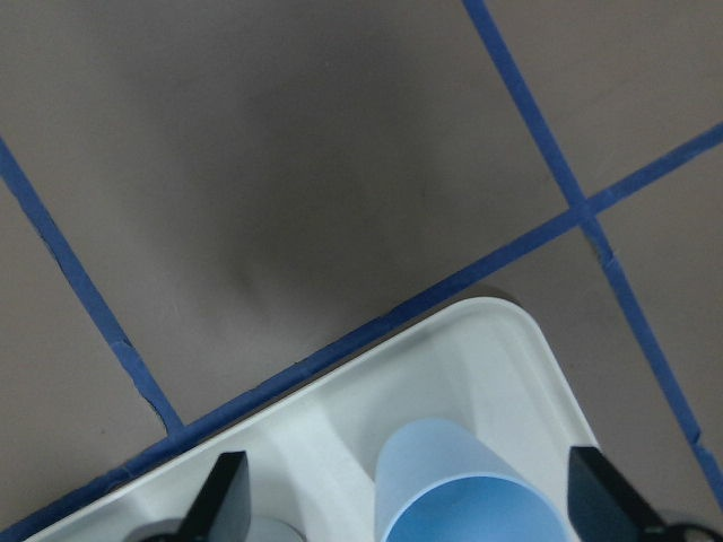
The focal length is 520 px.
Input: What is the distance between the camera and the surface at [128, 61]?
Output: I'd estimate 25.0 centimetres.
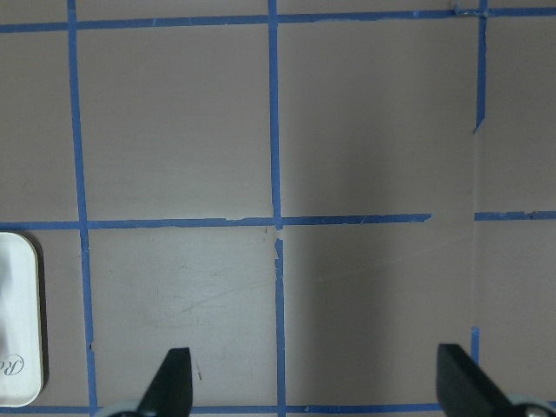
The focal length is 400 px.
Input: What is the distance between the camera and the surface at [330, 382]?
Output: I'd estimate 50.7 centimetres.
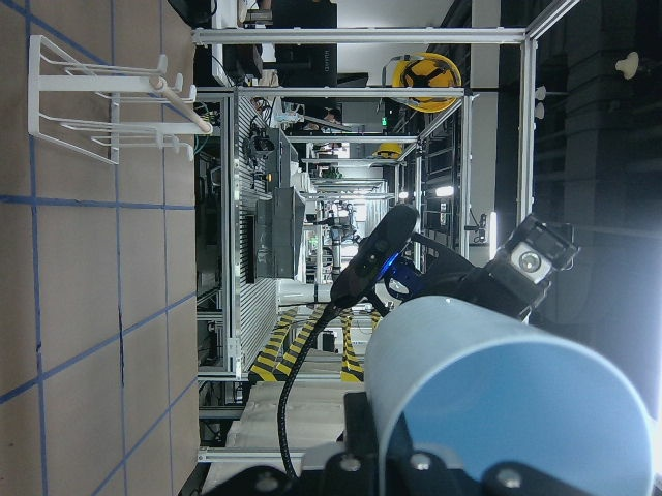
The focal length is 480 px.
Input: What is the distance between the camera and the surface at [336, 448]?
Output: I'd estimate 12.6 centimetres.
